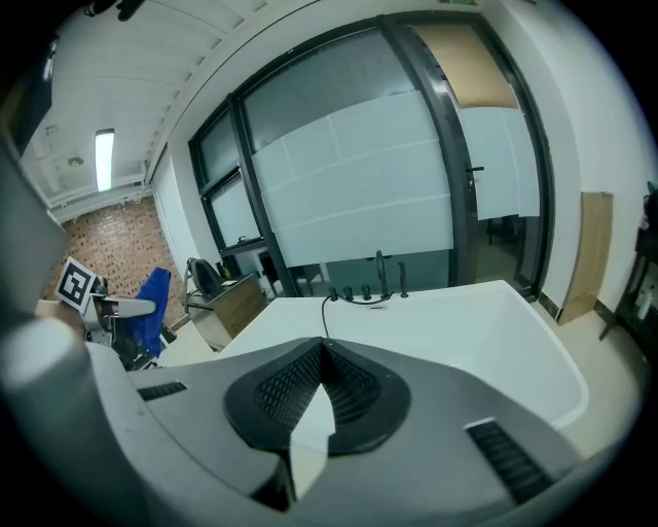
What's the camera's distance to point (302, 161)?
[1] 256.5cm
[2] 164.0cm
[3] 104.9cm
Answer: 3
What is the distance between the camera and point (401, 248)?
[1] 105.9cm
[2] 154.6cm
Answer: 1
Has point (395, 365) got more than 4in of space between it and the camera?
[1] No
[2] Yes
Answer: 1
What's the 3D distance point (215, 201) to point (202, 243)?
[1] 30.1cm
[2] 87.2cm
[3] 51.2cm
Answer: 3
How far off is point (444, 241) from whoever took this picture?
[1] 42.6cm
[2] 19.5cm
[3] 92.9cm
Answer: 3
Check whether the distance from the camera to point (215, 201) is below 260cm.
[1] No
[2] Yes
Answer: 2
